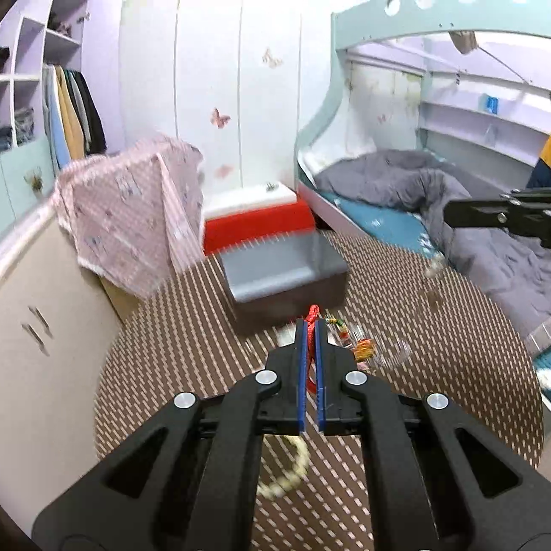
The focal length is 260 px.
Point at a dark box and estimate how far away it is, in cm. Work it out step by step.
Position in the image: (275, 278)
Edge pixels: (227, 295), (344, 260)
Span in pixels = √((344 − 227)² + (295 − 260)²) = 122 px
Real span ≈ 14.1 cm
Depth = focal length × real span ÷ span in pixels = 260 × 14.1 ÷ 122 = 30.0 cm
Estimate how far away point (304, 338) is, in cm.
10.4
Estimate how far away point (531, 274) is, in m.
0.682
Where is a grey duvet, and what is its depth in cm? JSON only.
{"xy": [529, 280], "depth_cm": 65.4}
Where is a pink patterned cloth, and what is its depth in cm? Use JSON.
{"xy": [131, 209], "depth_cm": 79.0}
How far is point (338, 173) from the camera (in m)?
1.474
